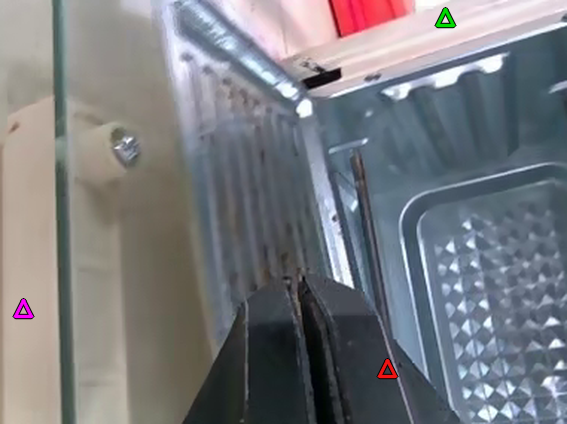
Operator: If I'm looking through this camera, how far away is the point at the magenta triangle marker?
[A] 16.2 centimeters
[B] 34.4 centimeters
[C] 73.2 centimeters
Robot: [A]
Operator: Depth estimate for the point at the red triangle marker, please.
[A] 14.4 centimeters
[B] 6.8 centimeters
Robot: [B]
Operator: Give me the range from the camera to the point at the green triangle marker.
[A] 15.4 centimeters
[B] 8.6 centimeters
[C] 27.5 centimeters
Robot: [C]
